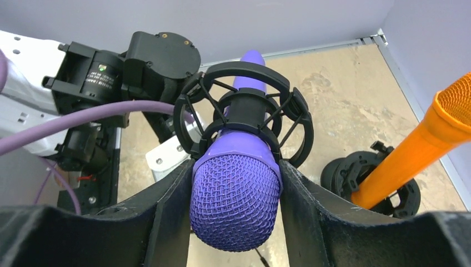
A gripper closing on the purple microphone at column 236, row 192 needs an opening of about 4.1 centimetres.
The orange microphone at column 442, row 132 and the purple microphone at column 236, row 192 sit about 20.5 centimetres from each other.
Comparing the orange microphone at column 442, row 132 with the purple microphone at column 236, row 192, the object at greater depth is the orange microphone.
